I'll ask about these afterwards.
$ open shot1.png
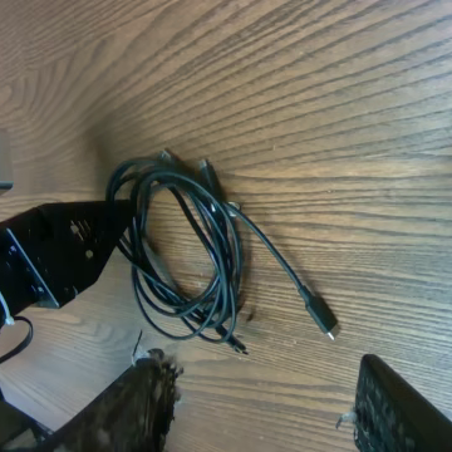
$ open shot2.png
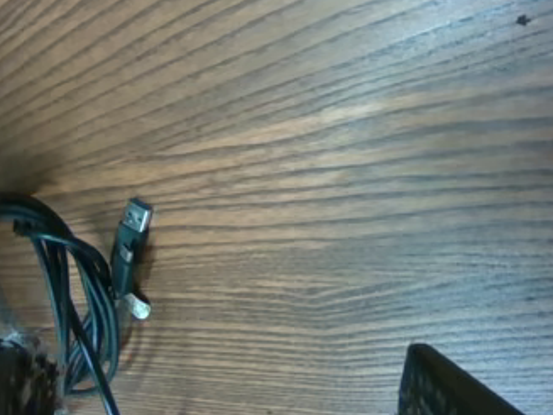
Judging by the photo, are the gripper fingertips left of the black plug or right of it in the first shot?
Left.
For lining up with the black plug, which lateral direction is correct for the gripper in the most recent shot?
Left.
